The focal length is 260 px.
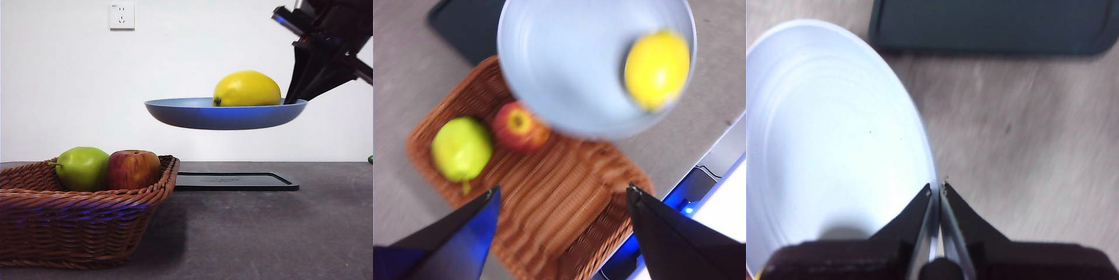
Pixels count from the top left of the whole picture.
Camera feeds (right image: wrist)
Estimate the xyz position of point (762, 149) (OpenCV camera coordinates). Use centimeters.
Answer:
(-13.0, 0.7, 19.7)

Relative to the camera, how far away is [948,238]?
102 millimetres

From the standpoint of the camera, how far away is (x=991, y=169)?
26.2 centimetres

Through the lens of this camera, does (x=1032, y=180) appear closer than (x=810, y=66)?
No

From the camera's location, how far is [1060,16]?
9.49 inches

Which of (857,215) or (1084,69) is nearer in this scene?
(857,215)

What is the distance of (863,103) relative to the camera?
0.538 ft

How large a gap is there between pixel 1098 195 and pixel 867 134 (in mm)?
195

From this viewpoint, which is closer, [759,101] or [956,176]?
[759,101]

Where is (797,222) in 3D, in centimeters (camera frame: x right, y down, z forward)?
(-10.3, 6.2, 19.5)

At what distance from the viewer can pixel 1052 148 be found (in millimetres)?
240

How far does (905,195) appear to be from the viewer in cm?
15.8

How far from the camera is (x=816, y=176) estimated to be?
0.187 m

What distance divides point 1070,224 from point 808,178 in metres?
0.217

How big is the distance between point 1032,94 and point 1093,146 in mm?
70

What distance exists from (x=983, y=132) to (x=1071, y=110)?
0.269ft

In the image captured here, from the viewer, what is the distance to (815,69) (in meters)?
0.169

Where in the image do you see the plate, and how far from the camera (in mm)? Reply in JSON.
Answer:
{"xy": [827, 146], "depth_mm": 181}
